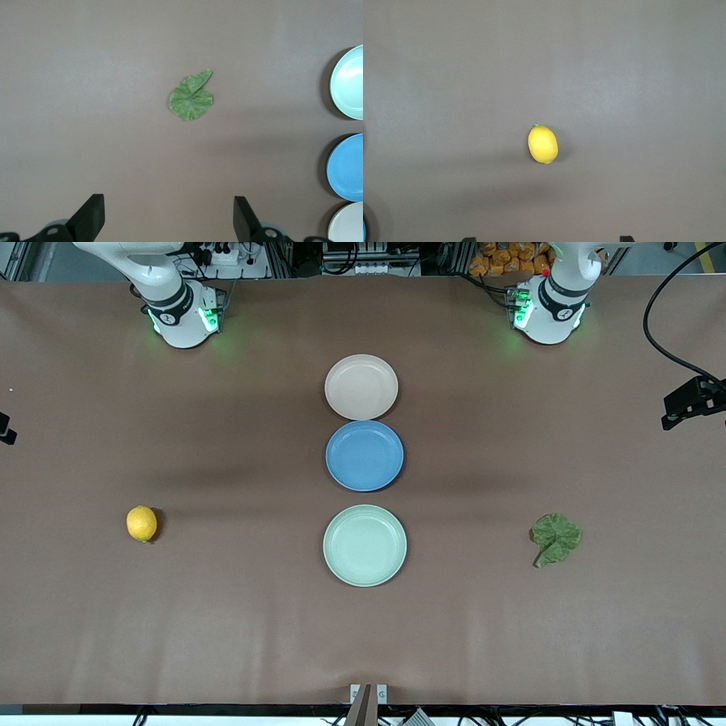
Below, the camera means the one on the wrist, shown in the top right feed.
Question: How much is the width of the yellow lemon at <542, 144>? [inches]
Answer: Around 3 in across.

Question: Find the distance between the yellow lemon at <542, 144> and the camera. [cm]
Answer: Roughly 52 cm.

